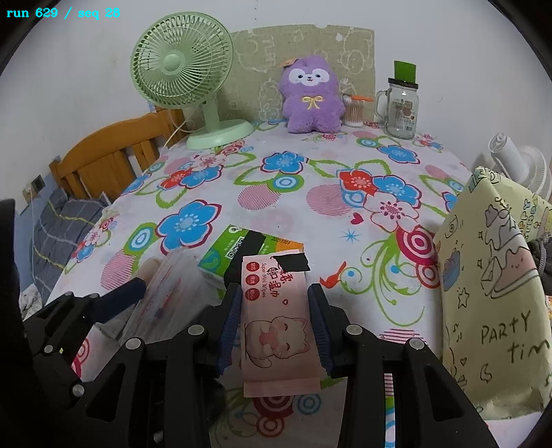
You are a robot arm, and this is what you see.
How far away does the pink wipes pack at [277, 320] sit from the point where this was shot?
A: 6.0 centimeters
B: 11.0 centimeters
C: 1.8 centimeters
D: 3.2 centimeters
B: 11.0 centimeters
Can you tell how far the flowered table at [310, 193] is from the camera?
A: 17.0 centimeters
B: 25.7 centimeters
B: 25.7 centimeters
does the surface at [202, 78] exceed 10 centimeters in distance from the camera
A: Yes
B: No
A: Yes
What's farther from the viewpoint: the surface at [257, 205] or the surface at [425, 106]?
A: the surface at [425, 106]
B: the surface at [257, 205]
A: the surface at [425, 106]
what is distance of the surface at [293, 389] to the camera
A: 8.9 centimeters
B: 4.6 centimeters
A: 8.9 centimeters
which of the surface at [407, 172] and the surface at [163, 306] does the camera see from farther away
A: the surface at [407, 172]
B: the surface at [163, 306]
A: the surface at [407, 172]
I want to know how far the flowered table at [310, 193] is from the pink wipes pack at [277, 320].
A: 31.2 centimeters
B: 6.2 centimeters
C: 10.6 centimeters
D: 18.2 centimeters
D: 18.2 centimeters
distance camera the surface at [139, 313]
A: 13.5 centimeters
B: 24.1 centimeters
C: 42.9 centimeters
A: 13.5 centimeters
